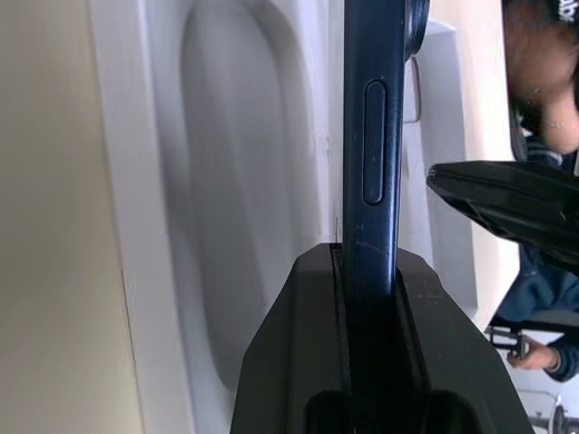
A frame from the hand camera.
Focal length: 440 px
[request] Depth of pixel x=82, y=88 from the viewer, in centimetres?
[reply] 10.2 cm
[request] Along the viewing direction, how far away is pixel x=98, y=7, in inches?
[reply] 4.1 in
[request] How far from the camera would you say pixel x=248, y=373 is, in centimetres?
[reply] 6.3 cm
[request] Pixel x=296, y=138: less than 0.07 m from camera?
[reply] No
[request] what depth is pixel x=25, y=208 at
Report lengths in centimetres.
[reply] 9.4 cm
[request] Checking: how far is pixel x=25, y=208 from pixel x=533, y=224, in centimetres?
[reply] 17.9 cm
